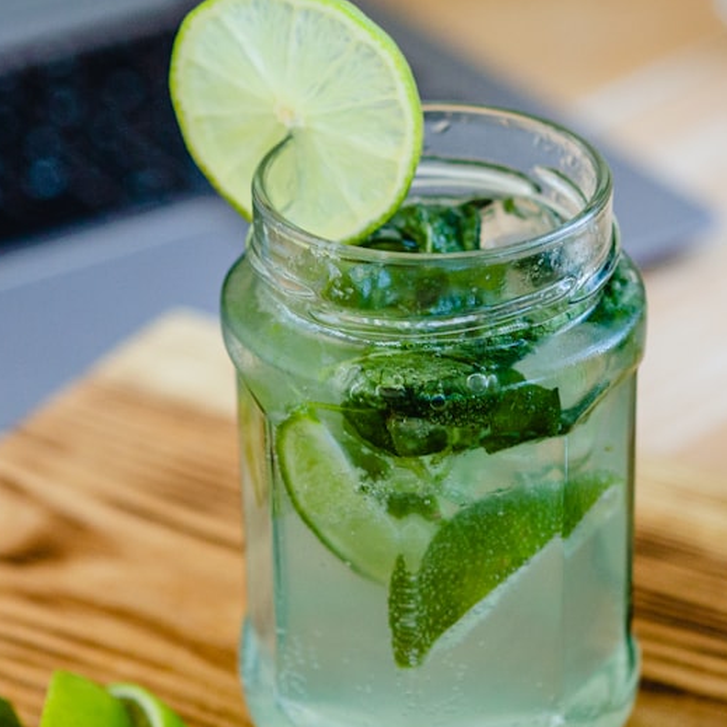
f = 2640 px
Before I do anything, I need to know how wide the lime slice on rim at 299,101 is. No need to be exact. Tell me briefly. 2in wide.
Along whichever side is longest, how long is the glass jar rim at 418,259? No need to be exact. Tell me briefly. Roughly 2in.
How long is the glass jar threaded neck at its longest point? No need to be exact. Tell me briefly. Approximately 2in.
